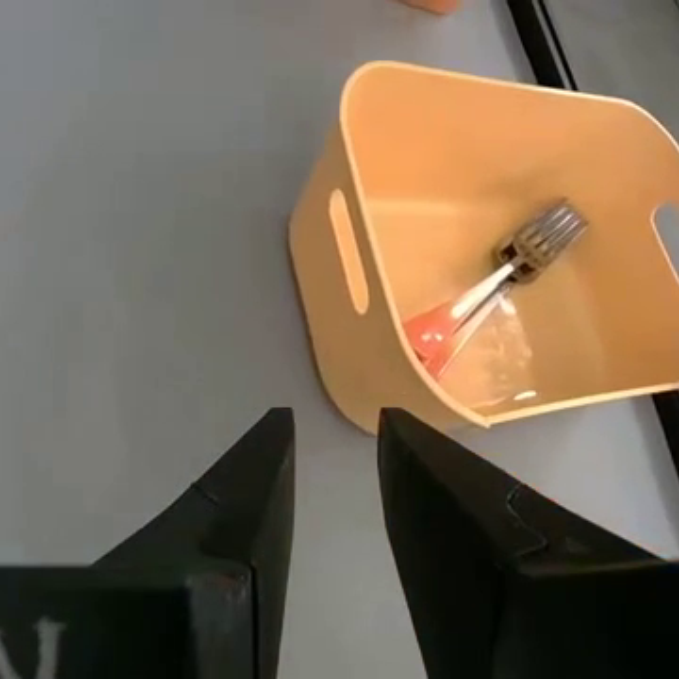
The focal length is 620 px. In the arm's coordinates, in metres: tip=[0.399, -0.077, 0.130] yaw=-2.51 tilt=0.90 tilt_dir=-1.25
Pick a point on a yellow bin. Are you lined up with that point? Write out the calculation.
Yellow bin: pixel (459, 149)
Where the gripper would land if lowered vertically: (186, 548)
Error right in the image ~ 0.106 m
Error up in the image ~ 0.180 m
Image right, in the arm's axes = (cos(yaw), sin(yaw)) = (cos(-2.51), sin(-2.51)) = (-0.807, -0.590)
Image up, in the arm's axes = (-sin(yaw), cos(yaw)) = (0.590, -0.807)
Move = error right * image right + error up * image up = 0.106 * (-0.807, -0.590) + 0.180 * (0.590, -0.807) = (0.021, -0.208) m
Goal = tip + move = (0.399, -0.077) + (0.021, -0.208) = (0.420, -0.285) m
Distance to move = sqrt(0.021**2 + (-0.208)**2) = 0.209 m
Lined up (within 0.02 m)? 0.209 >= 0.02, so no
